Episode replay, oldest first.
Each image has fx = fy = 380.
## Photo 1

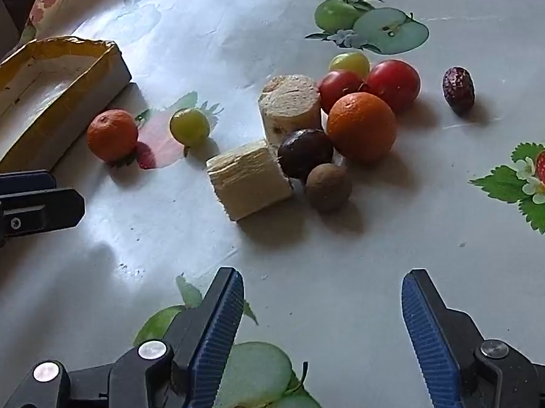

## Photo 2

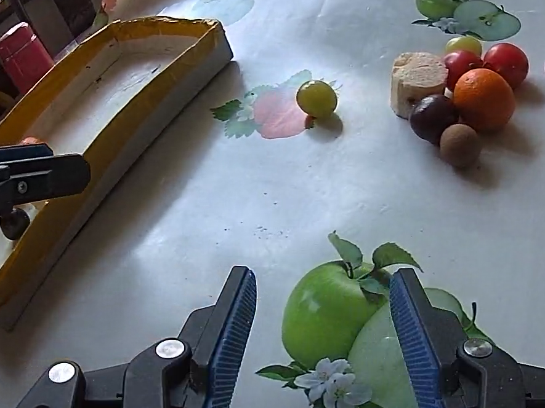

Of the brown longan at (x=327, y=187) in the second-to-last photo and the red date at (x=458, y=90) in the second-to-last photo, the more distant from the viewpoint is the red date.
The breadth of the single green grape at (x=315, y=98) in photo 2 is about 1.1 inches.
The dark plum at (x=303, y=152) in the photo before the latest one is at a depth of 7.2 inches.
